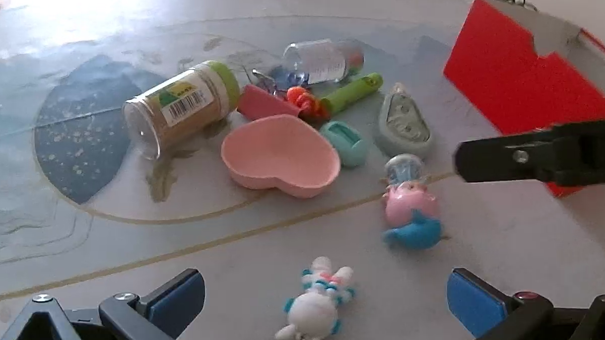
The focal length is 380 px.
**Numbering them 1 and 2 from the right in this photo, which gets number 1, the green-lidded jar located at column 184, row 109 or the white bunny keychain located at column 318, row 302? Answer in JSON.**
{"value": "the white bunny keychain"}

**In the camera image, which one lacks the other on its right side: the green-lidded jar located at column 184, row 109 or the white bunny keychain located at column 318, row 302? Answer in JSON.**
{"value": "the white bunny keychain"}

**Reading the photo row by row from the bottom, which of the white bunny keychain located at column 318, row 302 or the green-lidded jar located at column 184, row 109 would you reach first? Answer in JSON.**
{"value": "the white bunny keychain"}

